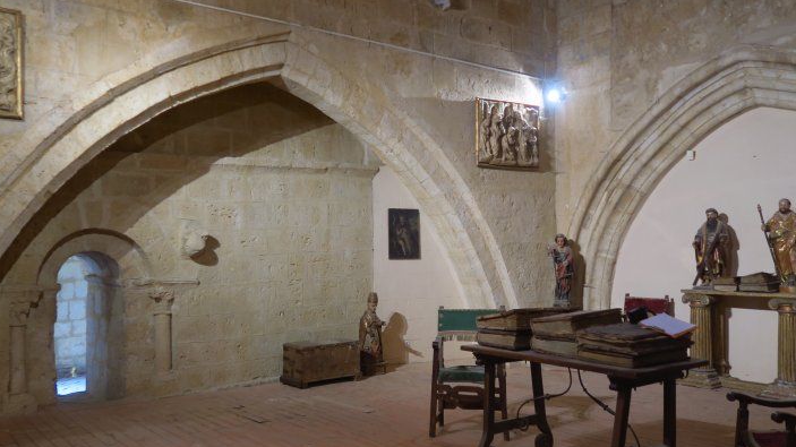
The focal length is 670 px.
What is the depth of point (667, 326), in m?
3.20
